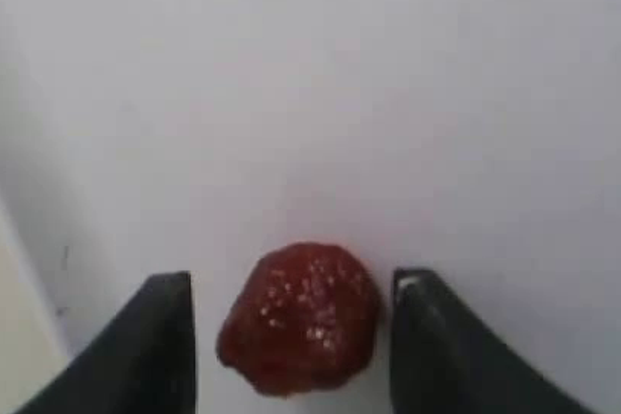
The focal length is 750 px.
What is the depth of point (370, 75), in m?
0.116
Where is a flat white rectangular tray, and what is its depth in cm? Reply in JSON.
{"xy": [180, 23], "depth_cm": 13.0}
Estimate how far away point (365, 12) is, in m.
0.113
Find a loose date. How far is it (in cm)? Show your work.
Position in the image: (301, 318)
Edge pixels: (266, 395), (348, 251)
Apparent size = sqrt((348 - 266)^2 + (395 - 251)^2) = 166 px
Actual size ≈ 2.7 cm
Depth = focal length * actual size / apparent size = 750 * 2.7 / 166 = 12.2 cm
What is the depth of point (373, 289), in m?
0.125
